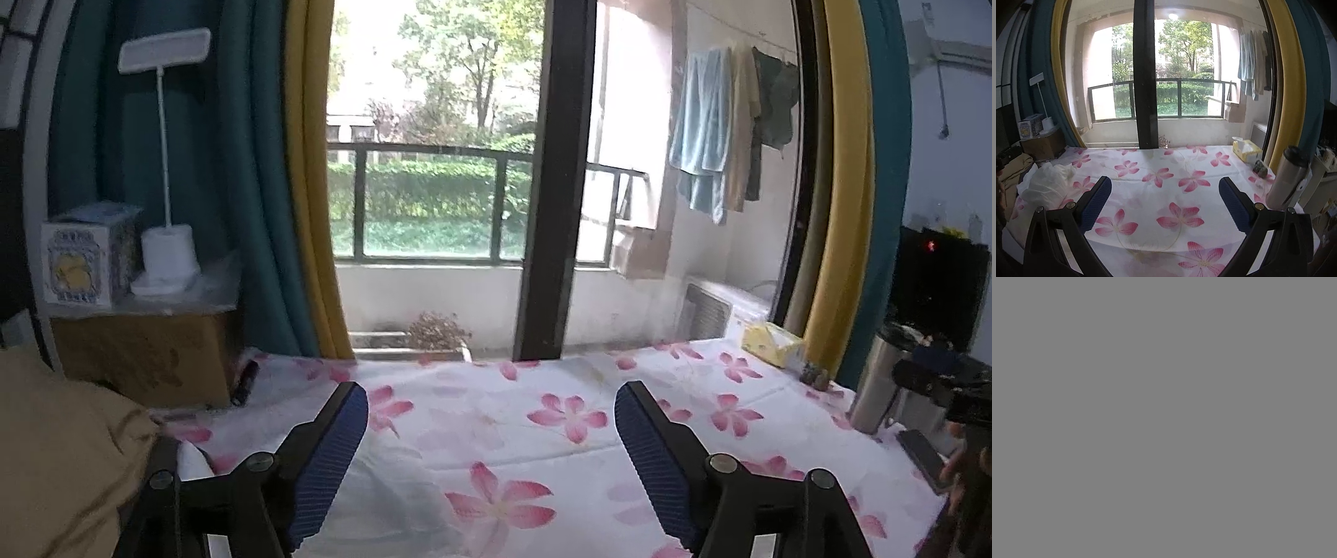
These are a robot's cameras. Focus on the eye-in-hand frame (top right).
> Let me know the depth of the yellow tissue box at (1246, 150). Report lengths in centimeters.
about 43 cm
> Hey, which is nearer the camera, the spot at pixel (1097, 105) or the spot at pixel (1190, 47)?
the spot at pixel (1190, 47)
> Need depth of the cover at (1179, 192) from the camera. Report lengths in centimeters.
about 35 cm
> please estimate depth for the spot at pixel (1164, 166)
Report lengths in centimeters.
about 46 cm
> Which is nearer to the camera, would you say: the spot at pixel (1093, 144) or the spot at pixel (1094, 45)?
the spot at pixel (1094, 45)
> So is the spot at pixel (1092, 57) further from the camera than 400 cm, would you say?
no
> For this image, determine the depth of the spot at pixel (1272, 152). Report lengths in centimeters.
about 55 cm
